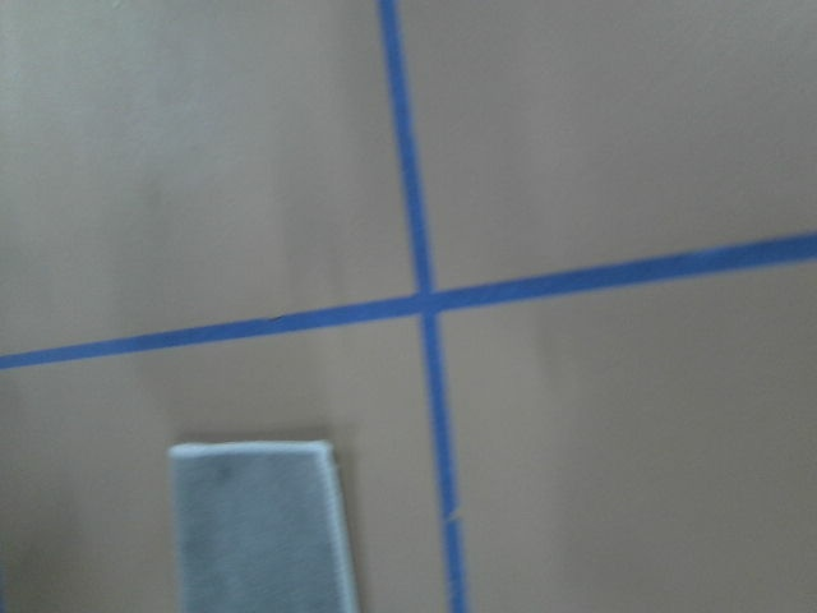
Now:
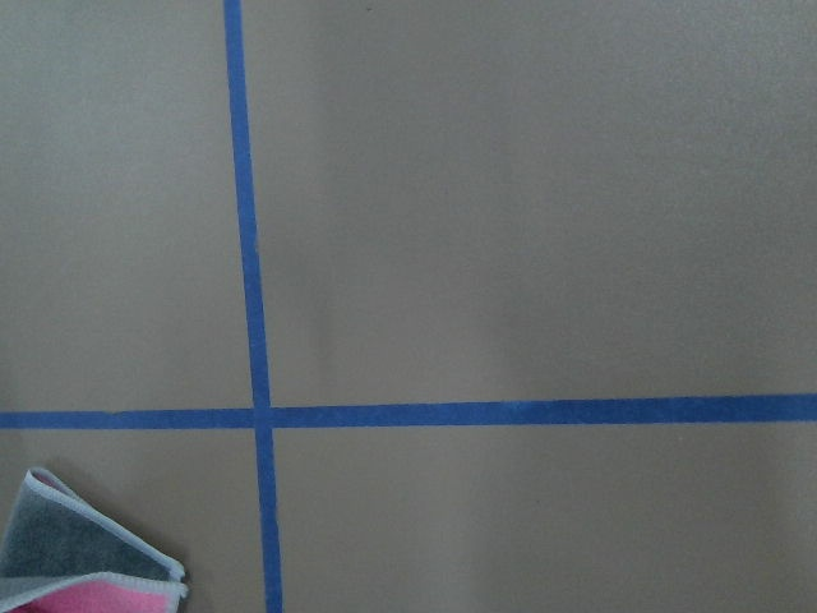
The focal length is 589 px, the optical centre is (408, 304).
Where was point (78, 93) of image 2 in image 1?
[156, 52]
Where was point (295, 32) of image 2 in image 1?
out of view
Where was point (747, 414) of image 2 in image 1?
out of view
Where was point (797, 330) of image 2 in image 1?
out of view
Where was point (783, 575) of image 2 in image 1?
out of view
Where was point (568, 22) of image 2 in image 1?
out of view
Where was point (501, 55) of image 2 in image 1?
out of view
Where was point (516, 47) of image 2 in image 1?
out of view
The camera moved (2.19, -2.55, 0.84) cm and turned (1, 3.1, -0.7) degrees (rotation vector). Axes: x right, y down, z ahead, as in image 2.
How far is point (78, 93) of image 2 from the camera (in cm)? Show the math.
Same point in image 1: (156, 52)
Lens distortion: small
Without the rotation = (156, 52) rotated by (-1, -3.1, 0.7) degrees = (123, 55)
Disparity in x = 123 - 78 = 45 px
Pixels from centre = 123 - 408 = -285 px
Depth = (focal length * move right - pixels from centre * move ahead) / disparity = (589 * 2.19 - (-285) * 0.84) / 45 = (1289.91 - (-239.4)) / 45 = 1529.31 / 45 = 34.0 cm
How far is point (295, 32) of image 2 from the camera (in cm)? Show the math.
Same point in image 1: out of view, so can't triangulate
Estimated depth ~ 29.2 cm
